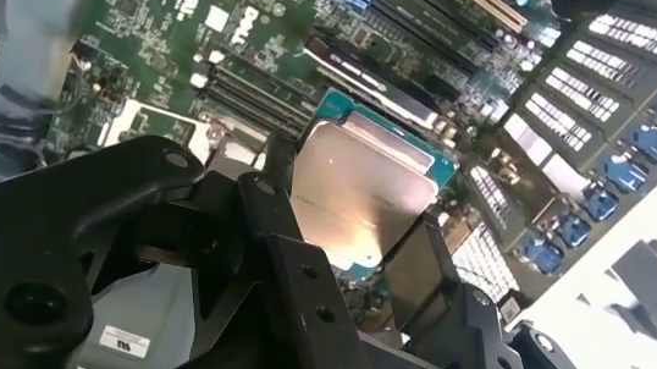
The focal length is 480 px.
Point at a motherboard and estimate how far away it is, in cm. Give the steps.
Position in the image: (226, 22)
Edge pixels: (81, 39), (555, 39)
Span in pixels = 555 - 81 = 474 px
Real span ≈ 32.2 cm
Depth = focal length · real span / span in pixels = 480 · 32.2 / 474 = 32.6 cm
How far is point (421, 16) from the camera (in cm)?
32.0
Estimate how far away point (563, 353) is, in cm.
11.1
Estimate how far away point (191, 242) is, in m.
0.103
